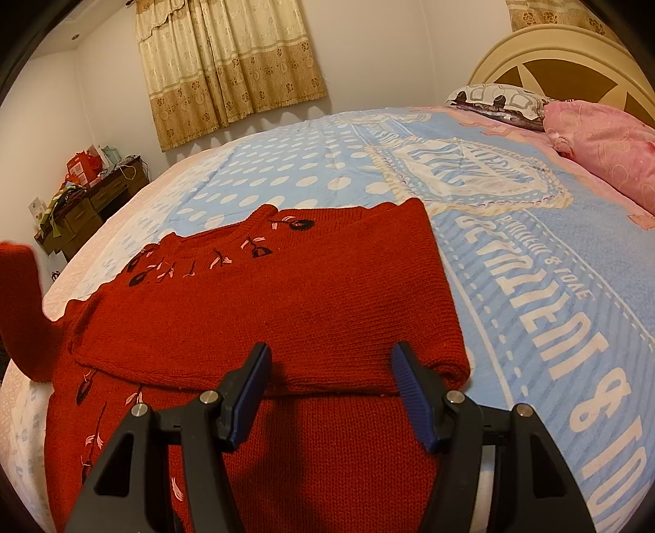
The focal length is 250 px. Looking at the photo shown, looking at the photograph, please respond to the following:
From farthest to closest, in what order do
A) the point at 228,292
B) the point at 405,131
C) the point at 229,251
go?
the point at 405,131, the point at 229,251, the point at 228,292

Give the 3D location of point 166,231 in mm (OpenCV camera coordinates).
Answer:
(-260, -81, 336)

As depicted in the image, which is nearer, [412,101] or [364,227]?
[364,227]

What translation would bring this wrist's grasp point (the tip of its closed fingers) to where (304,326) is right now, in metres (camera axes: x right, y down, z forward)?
(-0.015, -0.012, 0.011)

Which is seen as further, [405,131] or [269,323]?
[405,131]

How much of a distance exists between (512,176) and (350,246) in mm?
287

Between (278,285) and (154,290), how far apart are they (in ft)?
0.469

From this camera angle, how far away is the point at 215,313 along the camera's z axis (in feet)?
0.545

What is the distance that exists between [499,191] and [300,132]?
2.249 ft

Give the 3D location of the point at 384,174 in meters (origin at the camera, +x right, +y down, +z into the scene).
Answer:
(0.073, -0.144, 0.309)

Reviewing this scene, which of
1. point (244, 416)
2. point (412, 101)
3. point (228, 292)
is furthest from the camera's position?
point (412, 101)

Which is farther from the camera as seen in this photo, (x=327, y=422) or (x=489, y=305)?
(x=489, y=305)

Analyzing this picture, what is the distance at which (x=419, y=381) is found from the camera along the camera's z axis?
0.080m

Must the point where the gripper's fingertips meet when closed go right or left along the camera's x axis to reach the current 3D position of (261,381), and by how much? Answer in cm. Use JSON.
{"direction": "left", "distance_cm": 2.9}

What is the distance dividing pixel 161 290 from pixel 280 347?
0.156 meters

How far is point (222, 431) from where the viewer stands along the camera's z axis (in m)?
0.061

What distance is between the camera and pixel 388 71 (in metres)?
1.491

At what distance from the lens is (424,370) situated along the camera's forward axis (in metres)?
0.087

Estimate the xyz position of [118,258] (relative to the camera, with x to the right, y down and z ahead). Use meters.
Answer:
(-0.379, -0.042, 0.333)

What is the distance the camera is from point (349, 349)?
0.409 ft

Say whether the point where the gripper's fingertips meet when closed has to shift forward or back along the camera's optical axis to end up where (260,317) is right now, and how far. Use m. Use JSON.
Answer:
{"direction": "forward", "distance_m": 0.024}

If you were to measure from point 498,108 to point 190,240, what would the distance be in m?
1.102

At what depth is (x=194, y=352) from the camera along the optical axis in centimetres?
14.2

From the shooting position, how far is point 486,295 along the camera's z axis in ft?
0.455

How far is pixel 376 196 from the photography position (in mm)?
266

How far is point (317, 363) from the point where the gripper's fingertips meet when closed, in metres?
0.011

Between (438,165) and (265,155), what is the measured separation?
0.432 m
